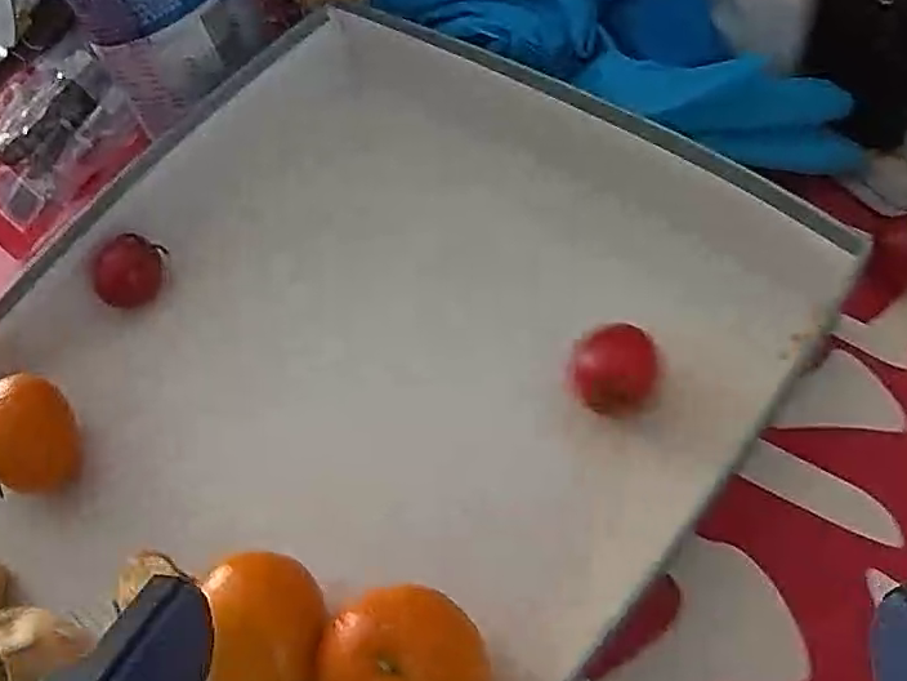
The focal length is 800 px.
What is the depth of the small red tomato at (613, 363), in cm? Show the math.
Actual size ≈ 2.2 cm
Endpoints: (613, 324), (613, 414)
Size in pixels = 414 − 324 = 90 px
Distance = focal length × actual size ÷ size in pixels = 800 × 2.2 ÷ 90 = 19.6 cm
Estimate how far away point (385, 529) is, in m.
0.195
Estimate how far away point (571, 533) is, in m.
0.189
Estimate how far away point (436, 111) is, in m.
0.261
